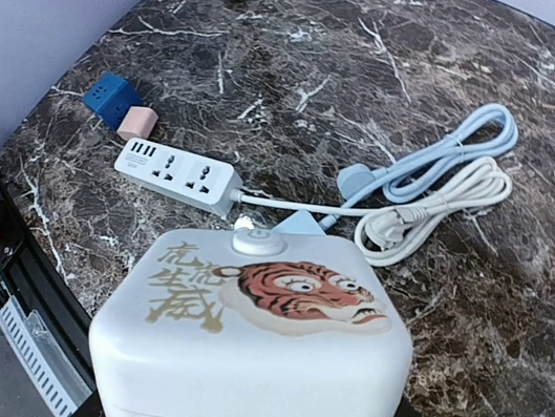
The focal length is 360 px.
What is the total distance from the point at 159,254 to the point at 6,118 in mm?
743

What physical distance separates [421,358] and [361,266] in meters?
0.26

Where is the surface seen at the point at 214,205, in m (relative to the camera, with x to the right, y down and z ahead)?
(-0.063, -0.003, 0.359)

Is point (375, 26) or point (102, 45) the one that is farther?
point (102, 45)

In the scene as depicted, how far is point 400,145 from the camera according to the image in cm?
37.3

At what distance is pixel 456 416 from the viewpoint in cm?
25.7

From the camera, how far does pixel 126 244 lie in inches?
15.50

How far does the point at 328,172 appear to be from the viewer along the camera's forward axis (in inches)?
14.87

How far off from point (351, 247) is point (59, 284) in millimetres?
427

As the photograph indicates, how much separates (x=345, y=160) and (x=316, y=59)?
16.1cm

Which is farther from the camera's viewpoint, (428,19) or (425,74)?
(428,19)

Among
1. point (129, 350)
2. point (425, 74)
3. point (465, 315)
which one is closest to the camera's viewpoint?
point (129, 350)

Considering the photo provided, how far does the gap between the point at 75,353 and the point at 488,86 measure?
0.59 m

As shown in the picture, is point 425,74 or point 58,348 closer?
point 58,348

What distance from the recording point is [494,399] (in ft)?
0.83

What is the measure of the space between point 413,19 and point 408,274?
362mm

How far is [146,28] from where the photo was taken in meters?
0.57

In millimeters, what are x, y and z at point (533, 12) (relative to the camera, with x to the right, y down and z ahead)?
(424, -307, 422)

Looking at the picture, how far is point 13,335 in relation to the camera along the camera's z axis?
37.1 cm

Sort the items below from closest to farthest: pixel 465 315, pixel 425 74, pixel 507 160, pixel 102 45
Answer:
pixel 465 315 → pixel 507 160 → pixel 425 74 → pixel 102 45

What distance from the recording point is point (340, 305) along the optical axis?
6.3 centimetres

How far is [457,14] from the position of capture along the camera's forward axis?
435 millimetres

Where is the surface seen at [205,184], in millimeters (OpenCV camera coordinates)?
(-75, -25, 368)
